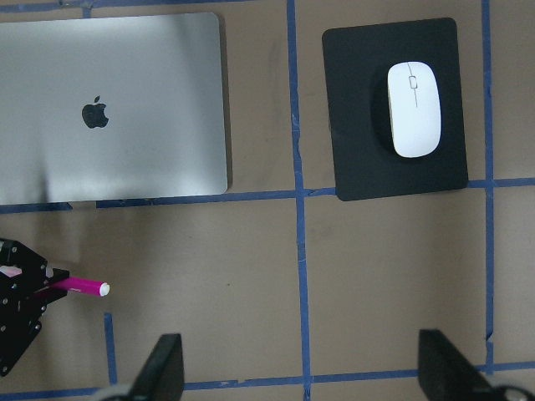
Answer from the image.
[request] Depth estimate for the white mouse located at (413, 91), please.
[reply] Around 44.2cm
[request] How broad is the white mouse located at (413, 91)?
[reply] Around 6.0cm
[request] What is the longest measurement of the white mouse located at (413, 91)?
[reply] Around 10.9cm
